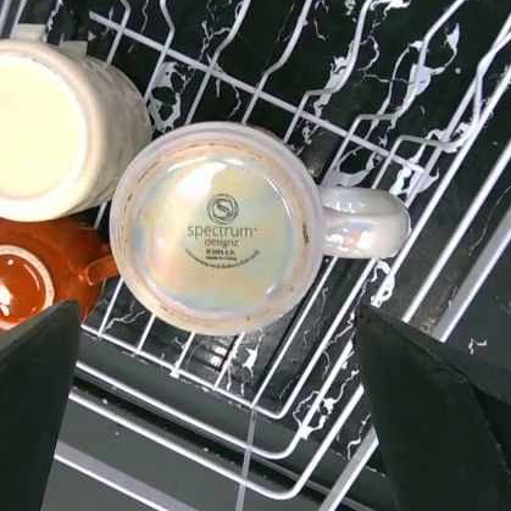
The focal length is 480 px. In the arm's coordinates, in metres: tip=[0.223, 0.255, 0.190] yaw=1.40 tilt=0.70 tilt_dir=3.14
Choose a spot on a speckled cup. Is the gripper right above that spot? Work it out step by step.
Speckled cup: at (221, 223)
Spot straight below the gripper: (230, 282)
Offset right in the picture ~ -0.003 m
Offset up in the picture ~ 0.024 m
Picture right, in the arm's axes = (cos(yaw), sin(yaw)) = (cos(1.40), sin(1.40)) = (0.170, 0.985)
Picture up, in the arm's axes = (-sin(yaw), cos(yaw)) = (-0.985, 0.170)
Move = offset right * picture right + offset up * picture up = -0.003 * (0.170, 0.985) + 0.024 * (-0.985, 0.170) = (-0.024, 0.001) m
New position = tip + move = (0.223, 0.255) + (-0.024, 0.001) = (0.199, 0.256) m
Length of the move = sqrt((-0.024)**2 + 0.001**2) = 0.024 m
Lined up (within 0.02 m)? 0.024 >= 0.02, so no
